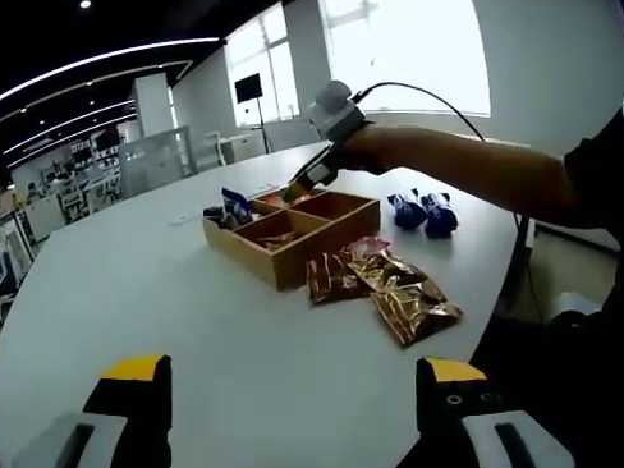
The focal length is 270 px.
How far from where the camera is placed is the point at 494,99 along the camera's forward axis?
5.370 feet

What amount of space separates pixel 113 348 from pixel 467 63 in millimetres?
2668

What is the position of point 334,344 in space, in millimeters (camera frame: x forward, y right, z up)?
(219, 21, -96)

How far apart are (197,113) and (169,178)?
484.5 cm

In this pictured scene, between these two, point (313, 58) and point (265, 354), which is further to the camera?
point (313, 58)

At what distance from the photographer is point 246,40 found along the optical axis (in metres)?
3.411

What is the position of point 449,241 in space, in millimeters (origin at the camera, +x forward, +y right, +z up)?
(352, 199, -10)

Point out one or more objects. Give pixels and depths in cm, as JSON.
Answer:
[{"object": "box", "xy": [293, 261], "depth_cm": 30.1}]

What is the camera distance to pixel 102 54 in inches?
87.87

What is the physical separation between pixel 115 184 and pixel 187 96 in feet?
9.825

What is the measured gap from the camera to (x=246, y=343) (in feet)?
0.749

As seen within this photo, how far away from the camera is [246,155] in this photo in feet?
11.340

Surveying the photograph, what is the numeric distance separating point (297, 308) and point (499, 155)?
0.314m

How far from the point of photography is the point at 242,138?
337.2 cm

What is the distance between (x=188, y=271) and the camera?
1.164 feet

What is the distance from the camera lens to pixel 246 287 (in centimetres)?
31.0

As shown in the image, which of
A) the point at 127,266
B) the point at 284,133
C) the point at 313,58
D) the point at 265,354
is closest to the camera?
the point at 265,354

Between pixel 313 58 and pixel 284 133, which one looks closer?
pixel 313 58
